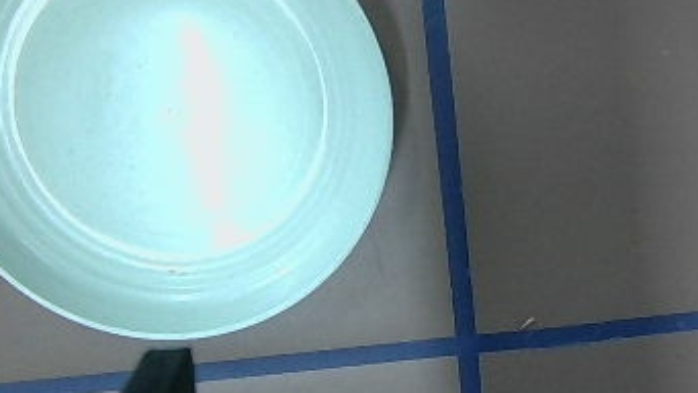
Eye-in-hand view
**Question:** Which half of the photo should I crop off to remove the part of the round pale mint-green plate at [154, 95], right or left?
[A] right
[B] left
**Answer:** [B] left

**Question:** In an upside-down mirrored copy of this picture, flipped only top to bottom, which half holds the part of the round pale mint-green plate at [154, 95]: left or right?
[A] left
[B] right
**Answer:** [A] left

